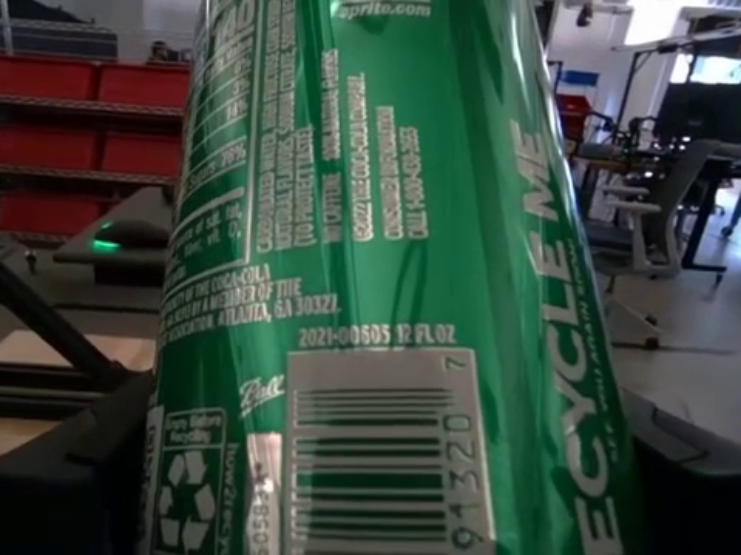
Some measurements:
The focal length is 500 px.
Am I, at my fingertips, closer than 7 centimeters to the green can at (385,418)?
yes
